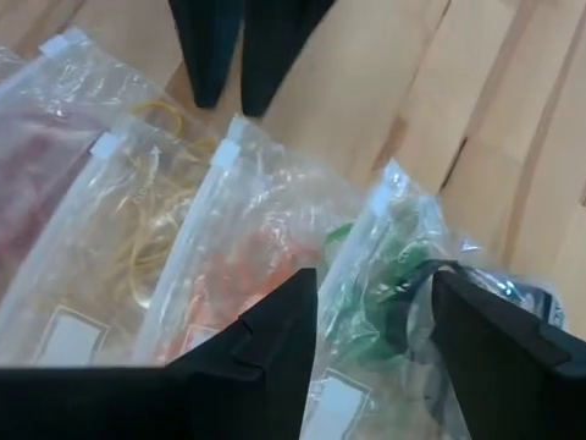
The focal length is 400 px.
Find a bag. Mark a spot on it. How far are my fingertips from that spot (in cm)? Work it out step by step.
Where the fingertips would meet: at (380, 292), depth ≈ 11.0 cm
Bag: at (70, 313), depth ≈ 18.8 cm
Ahead = object depth − fingertip depth = 18.8 − 11.0 = 7.8 cm
Right of the fingertips ≈ -14.2 cm
Down from the fingertips ≈ 2.4 cm
Straight-line distance = √(ahead² + right² + down²) = √(7.8² + (-14.2)² + 2.4²) = 16.4 cm
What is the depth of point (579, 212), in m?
0.26
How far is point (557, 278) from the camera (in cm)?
25.5
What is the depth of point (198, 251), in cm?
20.6
